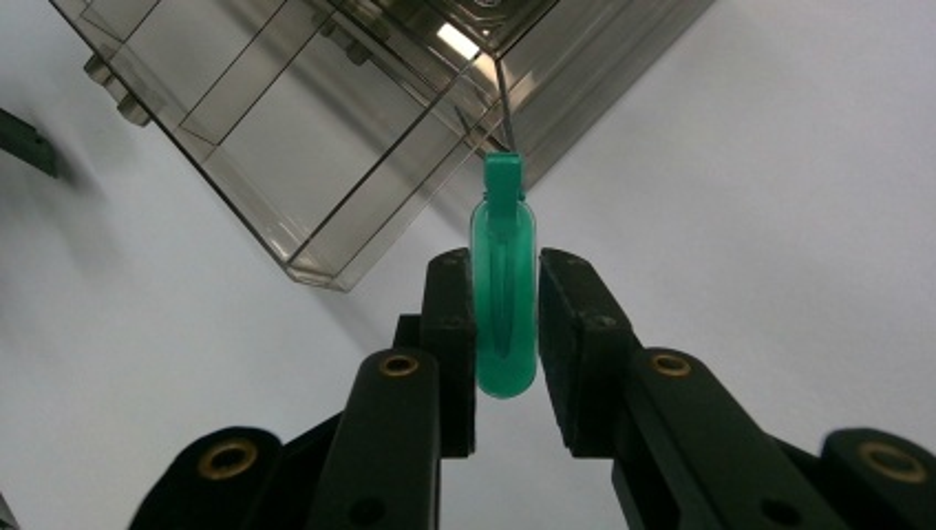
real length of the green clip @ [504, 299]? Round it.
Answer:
0.05 metres.
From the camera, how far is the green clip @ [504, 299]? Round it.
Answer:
0.09 metres.
